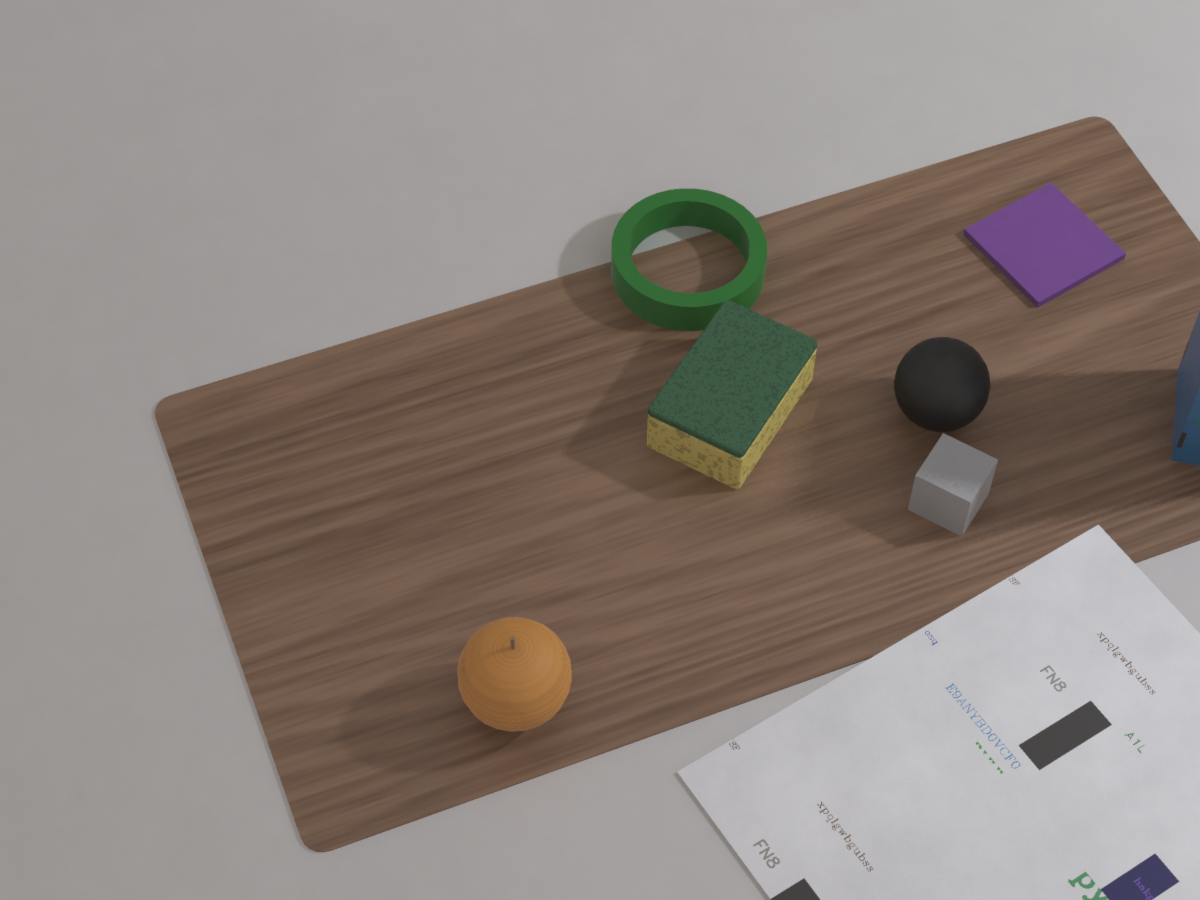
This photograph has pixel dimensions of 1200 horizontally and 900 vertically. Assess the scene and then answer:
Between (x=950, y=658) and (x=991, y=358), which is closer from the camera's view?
(x=950, y=658)

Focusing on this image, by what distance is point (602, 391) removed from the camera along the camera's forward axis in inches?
51.09

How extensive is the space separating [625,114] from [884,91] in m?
0.18

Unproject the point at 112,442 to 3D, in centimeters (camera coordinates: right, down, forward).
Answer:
(-29.2, -0.4, 127.5)

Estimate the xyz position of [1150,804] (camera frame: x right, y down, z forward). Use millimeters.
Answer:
(295, 190, 1139)

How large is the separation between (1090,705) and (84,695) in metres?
0.56

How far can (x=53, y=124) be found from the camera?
1426 mm

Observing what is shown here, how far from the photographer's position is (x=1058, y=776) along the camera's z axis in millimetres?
1149

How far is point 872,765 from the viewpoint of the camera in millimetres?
1152

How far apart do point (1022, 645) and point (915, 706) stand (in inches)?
2.93

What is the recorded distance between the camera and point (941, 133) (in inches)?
56.14

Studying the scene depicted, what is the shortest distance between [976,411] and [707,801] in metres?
0.29

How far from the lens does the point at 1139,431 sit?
1.28m

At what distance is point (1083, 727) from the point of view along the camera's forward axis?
1.17 meters

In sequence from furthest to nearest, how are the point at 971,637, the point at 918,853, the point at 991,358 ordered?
the point at 991,358 > the point at 971,637 > the point at 918,853

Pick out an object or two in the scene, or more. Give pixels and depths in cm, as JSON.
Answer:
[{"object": "sponge", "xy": [731, 393], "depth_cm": 124.9}]

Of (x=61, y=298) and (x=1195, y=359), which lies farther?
(x=61, y=298)

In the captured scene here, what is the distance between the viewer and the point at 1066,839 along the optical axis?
1127mm
